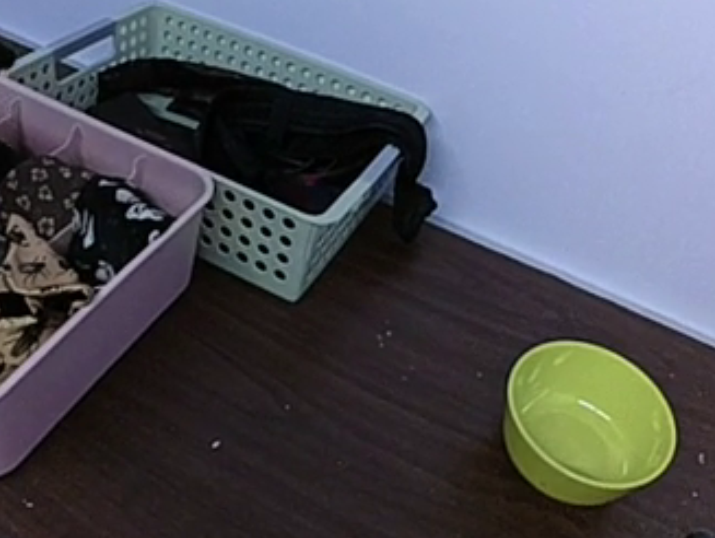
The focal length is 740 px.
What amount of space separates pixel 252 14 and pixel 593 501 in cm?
48.5

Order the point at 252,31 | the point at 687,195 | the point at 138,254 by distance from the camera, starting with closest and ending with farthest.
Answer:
the point at 138,254
the point at 687,195
the point at 252,31

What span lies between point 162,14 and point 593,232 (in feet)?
1.449

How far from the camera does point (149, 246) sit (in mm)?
409

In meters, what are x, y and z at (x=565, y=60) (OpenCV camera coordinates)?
(0.161, -0.159, 0.542)

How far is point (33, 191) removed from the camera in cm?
43.7

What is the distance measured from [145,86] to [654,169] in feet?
1.477

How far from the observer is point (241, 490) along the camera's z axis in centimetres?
40.2

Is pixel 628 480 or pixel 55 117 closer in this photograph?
pixel 628 480

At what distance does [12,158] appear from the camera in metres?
0.478

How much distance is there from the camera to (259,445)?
0.428 meters

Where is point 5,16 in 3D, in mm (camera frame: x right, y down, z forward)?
(-408, -285, 755)

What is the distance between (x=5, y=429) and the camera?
33.7cm

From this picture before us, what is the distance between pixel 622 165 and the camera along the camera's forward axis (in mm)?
567

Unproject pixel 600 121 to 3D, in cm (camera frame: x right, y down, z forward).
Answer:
(19.2, -11.3, 55.5)

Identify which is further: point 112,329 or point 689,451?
point 689,451

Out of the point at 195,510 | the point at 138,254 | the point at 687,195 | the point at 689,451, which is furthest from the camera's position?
the point at 687,195

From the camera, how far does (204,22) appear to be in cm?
65.0

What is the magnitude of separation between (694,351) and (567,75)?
0.821 ft

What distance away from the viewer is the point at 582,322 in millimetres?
573

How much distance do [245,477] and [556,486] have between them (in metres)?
0.177

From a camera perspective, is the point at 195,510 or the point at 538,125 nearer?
the point at 195,510

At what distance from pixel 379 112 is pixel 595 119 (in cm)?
17.2
